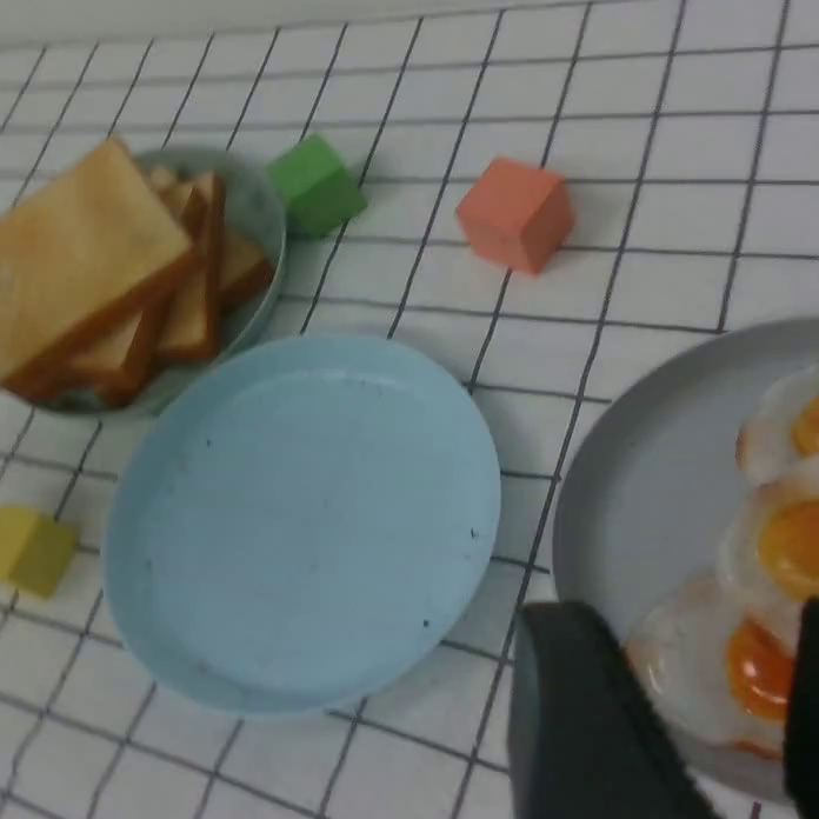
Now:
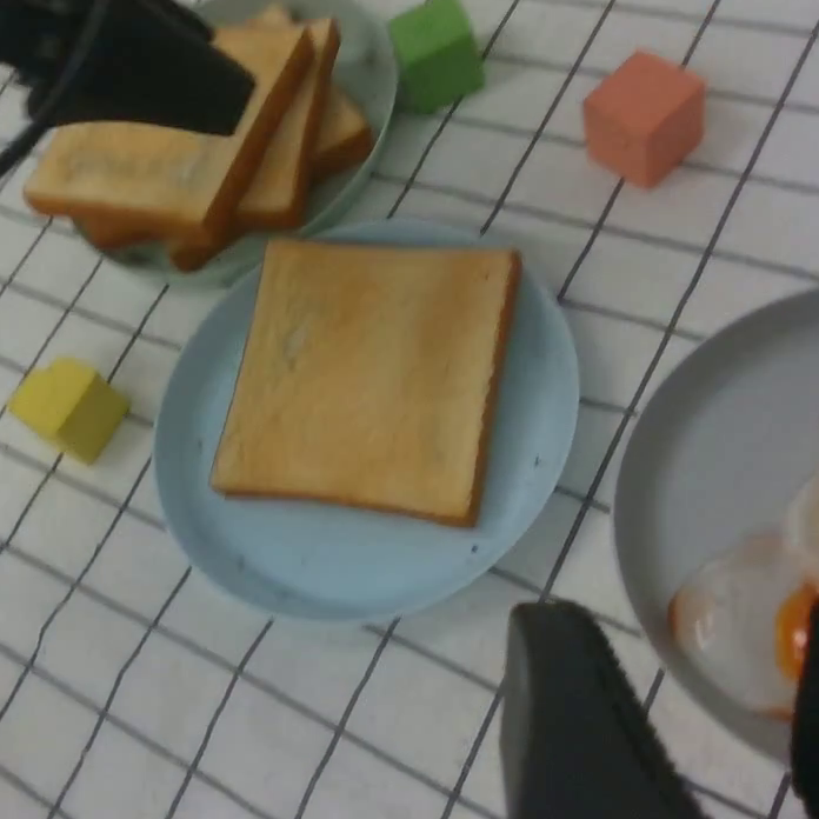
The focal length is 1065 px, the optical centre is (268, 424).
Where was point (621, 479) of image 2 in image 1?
[556, 541]
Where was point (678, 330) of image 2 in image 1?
[587, 396]
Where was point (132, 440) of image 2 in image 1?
[85, 570]
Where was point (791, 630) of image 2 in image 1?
[740, 663]
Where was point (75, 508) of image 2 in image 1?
[37, 641]
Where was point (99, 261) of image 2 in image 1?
[32, 412]
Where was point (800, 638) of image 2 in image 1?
[747, 679]
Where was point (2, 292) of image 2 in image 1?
out of view
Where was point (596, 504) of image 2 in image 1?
[537, 567]
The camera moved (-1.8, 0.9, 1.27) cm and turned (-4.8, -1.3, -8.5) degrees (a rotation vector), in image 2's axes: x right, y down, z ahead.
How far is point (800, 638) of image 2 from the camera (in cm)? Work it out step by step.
Match in image 1: (747, 679)
Lens distortion: small
Corrected for the turn = (747, 679) rotated by (4.8, 1.3, 8.5) degrees = (731, 657)
Parallax in x = 731 - 800 = -69 px
Pixels from centre = 731 - 268 = 463 px
Depth = (focal length * move right - pixels from centre * move ahead) / parallax = (1065 * (-1.8) - 463 * 1.27) / (-69) = (-1917 - 588.01) / (-69) = -2505.01 / (-69) = 36.3 cm
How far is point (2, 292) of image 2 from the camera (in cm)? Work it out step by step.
Match in image 1: out of view, so can't triangulate
Estimated depth ~ 60.0 cm
